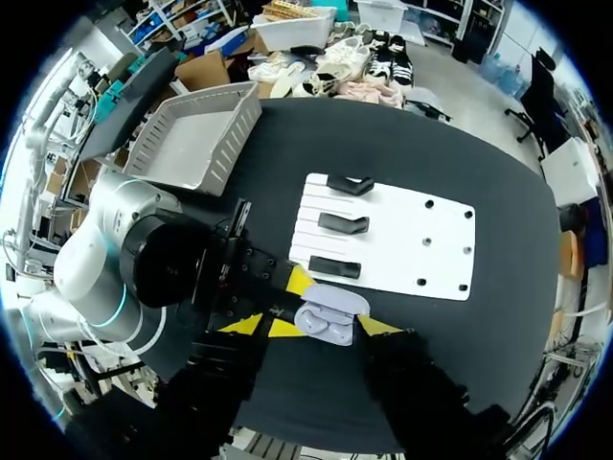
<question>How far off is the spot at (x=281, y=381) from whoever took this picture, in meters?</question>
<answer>roughly 0.276 m</answer>
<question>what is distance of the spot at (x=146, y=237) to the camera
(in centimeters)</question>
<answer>roughly 10.0 cm</answer>
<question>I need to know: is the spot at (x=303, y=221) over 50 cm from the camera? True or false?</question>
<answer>false</answer>
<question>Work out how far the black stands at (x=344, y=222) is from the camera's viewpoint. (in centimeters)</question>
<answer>roughly 27.3 cm</answer>
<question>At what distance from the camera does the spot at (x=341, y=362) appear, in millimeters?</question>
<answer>roughly 269 mm</answer>
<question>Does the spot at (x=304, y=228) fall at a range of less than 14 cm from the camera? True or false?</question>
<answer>false</answer>
